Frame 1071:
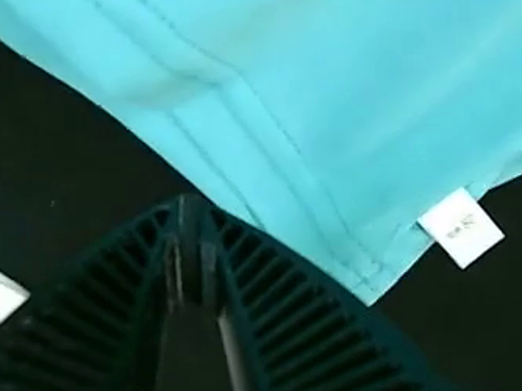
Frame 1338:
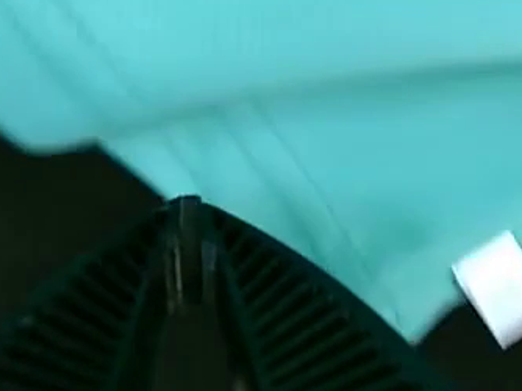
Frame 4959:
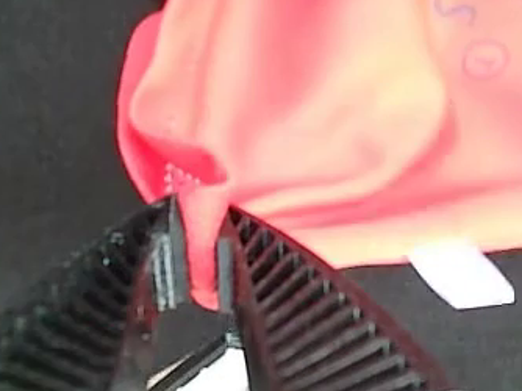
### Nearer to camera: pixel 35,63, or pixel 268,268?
pixel 268,268

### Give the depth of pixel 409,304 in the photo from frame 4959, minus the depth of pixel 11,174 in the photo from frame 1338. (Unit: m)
0.138

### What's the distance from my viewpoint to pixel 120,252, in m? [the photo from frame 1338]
0.112

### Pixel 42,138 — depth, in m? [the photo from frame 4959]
0.220

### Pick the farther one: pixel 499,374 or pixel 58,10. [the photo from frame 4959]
pixel 499,374

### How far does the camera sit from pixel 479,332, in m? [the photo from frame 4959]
0.311

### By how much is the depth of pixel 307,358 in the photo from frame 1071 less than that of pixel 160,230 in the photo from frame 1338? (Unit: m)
0.026

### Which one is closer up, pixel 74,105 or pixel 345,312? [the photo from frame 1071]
pixel 345,312

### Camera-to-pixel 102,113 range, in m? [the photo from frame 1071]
0.190

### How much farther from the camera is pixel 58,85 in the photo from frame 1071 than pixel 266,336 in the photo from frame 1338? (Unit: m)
0.087

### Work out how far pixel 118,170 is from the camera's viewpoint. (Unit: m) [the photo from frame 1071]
0.200

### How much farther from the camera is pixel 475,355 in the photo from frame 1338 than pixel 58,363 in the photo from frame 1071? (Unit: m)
0.101

